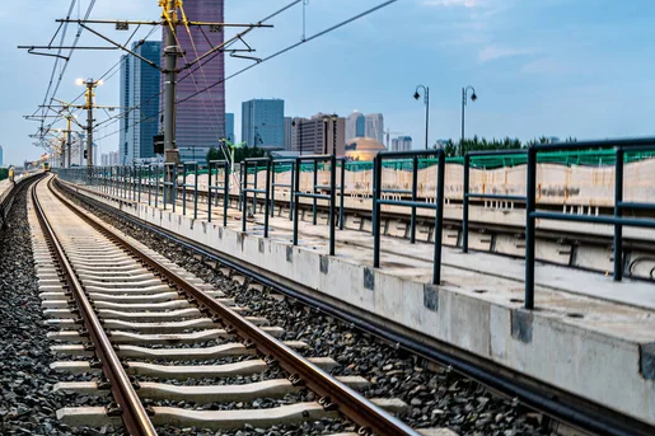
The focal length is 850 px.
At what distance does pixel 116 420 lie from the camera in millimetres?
5685

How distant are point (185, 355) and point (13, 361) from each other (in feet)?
4.93

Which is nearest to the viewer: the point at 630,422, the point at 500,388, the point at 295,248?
the point at 630,422

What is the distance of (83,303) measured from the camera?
988 centimetres

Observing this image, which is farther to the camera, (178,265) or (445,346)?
(178,265)

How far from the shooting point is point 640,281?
785 cm

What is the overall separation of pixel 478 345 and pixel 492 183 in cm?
1210

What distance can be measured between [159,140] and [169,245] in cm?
756

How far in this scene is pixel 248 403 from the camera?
6146mm

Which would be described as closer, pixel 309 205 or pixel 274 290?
pixel 274 290

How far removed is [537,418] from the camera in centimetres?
543

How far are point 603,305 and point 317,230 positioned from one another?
8355 millimetres

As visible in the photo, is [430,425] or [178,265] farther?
[178,265]

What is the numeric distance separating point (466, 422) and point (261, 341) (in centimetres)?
269

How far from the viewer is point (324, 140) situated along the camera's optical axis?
5076 cm

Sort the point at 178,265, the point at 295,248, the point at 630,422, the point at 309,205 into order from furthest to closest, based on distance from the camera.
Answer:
the point at 309,205, the point at 178,265, the point at 295,248, the point at 630,422

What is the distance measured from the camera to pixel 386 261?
9.32 m

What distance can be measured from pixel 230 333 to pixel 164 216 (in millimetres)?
12372

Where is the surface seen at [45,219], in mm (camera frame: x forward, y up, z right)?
(27700, -41, -9271)

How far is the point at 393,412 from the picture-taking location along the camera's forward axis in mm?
5877

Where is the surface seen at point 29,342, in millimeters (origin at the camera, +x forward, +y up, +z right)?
(8200, -1214, -2900)

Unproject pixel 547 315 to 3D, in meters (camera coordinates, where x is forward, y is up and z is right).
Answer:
(5.70, -0.65, 1.47)

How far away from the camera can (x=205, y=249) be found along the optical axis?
1577 centimetres
